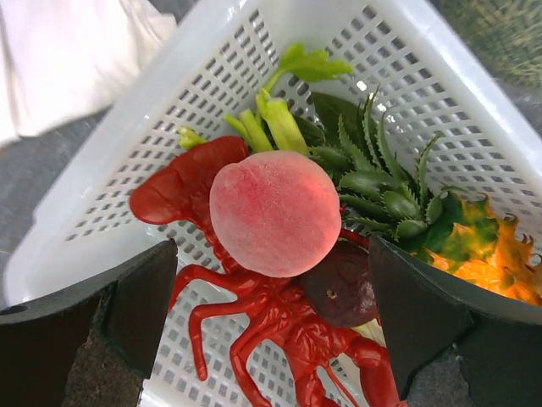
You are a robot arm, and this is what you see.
What's the along-axis gap between the gripper tips and the pink-red peach at <275, 216>? I need it in cm.
about 2.0cm
From where this photo was taken, how far away is the pineapple at <452, 232>? I need it in cm.
about 19.5cm
What lateral offset separates the pineapple at <452, 232> from the gripper's fingertips? I need it in cm.
10.6cm right
